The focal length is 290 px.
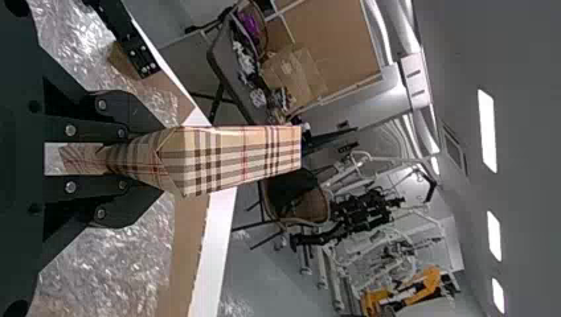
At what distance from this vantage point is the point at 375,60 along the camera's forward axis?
3.515 metres

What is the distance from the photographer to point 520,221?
382.2 cm

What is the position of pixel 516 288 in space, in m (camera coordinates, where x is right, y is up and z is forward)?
(4.058, -2.310, 4.996)

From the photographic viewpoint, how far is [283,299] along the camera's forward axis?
2.716 metres

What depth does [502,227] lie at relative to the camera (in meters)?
4.519

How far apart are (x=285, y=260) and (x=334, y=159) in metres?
2.264

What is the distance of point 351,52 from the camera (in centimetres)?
347.4

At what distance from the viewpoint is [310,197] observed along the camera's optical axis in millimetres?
2236

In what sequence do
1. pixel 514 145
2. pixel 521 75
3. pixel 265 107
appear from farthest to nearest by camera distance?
pixel 514 145 → pixel 521 75 → pixel 265 107

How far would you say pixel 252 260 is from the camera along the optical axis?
2465mm

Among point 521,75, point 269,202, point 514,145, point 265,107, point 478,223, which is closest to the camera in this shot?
point 265,107

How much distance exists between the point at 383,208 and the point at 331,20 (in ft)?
7.190

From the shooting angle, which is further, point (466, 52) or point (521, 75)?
point (466, 52)

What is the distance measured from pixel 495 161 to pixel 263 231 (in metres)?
3.152

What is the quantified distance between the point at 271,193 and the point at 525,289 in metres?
5.051

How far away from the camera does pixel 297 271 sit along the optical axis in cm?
326.2

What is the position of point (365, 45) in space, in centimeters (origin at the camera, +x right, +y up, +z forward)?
(96.6, 133.8, 342.3)

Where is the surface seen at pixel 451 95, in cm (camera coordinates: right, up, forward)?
(252.2, 93.1, 431.5)

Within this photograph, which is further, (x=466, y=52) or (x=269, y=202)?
(x=466, y=52)

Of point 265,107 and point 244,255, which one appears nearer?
point 265,107

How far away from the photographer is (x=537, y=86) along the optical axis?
2.490m

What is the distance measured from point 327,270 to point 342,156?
183.9 cm

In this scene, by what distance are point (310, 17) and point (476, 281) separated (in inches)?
314.19
